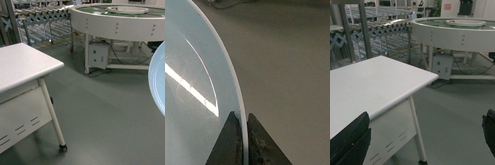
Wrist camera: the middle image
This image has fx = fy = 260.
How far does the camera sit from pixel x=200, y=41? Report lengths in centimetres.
approx. 11.0 centimetres

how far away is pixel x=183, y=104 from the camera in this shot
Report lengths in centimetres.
approx. 11.7 centimetres

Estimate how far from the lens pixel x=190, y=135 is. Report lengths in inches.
approx. 4.4 inches

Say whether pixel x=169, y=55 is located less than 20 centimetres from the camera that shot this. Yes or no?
yes

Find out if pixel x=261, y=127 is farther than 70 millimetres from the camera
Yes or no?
yes

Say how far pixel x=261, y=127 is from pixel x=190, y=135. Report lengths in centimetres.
approx. 4.0 centimetres

